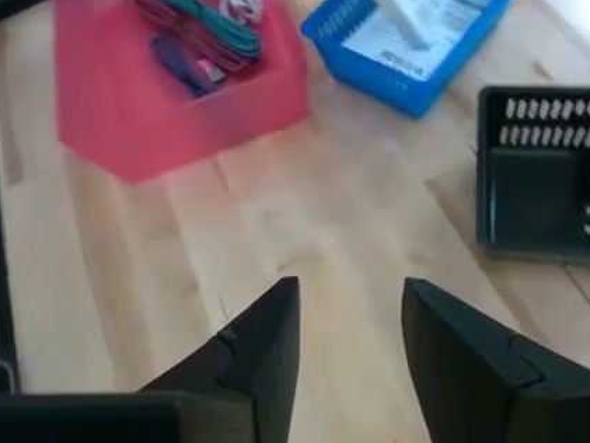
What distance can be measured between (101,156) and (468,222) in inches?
10.71

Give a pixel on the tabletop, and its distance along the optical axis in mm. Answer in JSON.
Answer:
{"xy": [332, 212], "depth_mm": 331}

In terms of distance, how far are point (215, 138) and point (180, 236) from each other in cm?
8.1

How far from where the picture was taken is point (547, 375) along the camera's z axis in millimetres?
61

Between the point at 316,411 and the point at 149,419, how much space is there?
10.32 inches

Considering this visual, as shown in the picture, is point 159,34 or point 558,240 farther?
point 159,34

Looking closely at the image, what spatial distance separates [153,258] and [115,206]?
2.48 inches

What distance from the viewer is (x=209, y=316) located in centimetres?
31.7

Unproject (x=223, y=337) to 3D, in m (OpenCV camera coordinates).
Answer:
(-0.012, 0.019, 0.075)

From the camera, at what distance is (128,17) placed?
0.480 metres

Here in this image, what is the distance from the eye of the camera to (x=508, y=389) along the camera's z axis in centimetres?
6.0

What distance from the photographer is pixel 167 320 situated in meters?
0.323

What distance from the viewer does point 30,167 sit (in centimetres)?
41.6

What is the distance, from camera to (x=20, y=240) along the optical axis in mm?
382

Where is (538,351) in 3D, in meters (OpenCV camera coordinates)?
(0.038, 0.020, 0.069)

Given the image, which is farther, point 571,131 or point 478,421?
point 571,131

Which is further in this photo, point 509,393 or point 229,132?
point 229,132

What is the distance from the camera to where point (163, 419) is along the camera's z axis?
1.34 inches
